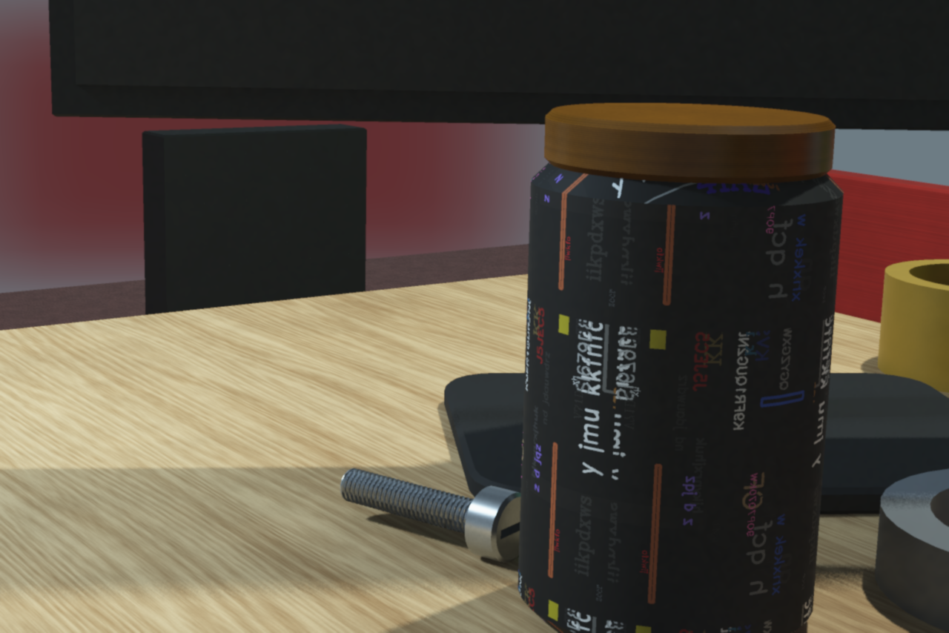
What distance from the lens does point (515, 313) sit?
0.881 m

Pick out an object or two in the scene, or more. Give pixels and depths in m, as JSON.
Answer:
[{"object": "jar", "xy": [678, 368], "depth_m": 0.405}]

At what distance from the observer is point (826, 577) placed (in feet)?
1.618

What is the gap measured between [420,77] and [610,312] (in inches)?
8.09

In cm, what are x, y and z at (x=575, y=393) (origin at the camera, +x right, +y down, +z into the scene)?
(2.7, 2.1, 41.9)

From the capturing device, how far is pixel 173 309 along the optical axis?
2790 mm

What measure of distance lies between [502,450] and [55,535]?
0.166 metres

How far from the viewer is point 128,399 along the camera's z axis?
681mm

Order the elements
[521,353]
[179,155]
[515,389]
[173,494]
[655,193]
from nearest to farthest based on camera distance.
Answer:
[655,193]
[173,494]
[515,389]
[521,353]
[179,155]

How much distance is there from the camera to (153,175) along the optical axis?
109.01 inches

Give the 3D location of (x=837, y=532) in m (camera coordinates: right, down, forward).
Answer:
(0.124, 0.074, 0.535)

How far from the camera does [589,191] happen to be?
0.409 m

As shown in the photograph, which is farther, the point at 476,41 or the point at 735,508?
the point at 476,41

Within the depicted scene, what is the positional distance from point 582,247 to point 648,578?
91 mm

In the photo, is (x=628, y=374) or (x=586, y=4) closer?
(x=628, y=374)

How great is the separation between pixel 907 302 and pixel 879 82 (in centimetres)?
16.7

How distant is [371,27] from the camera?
1.902 ft

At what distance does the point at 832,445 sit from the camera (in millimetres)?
603
